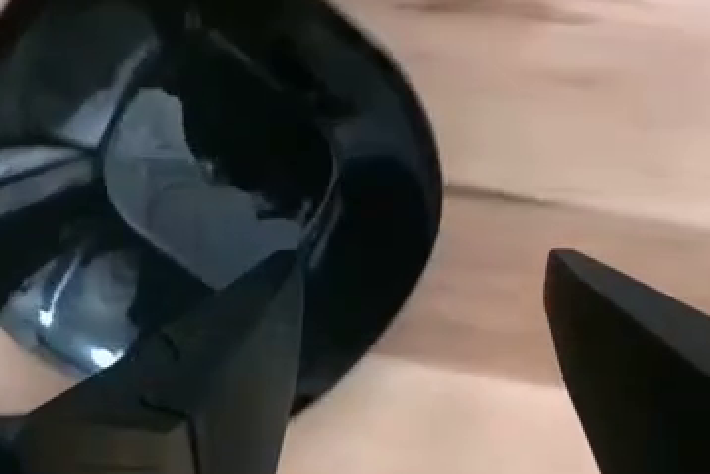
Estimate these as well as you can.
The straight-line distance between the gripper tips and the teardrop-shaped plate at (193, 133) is 0.050 metres.
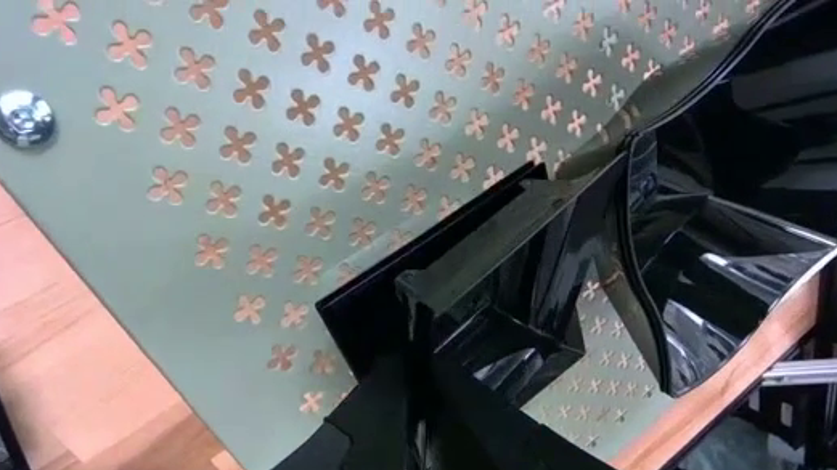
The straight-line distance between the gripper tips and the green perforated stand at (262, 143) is 0.060 metres.
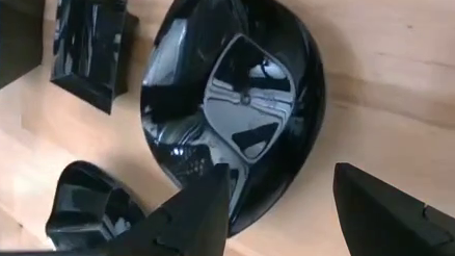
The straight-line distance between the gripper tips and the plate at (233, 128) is 0.026 metres.
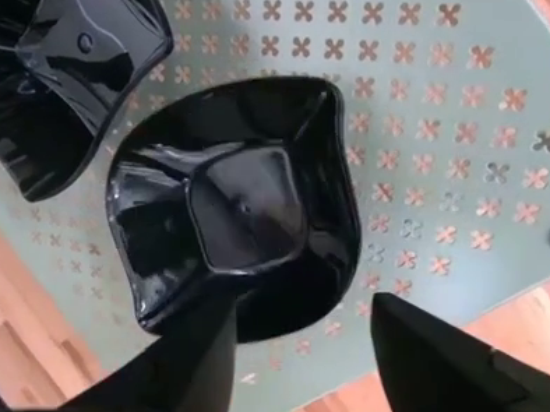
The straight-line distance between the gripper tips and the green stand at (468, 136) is 0.079 metres.
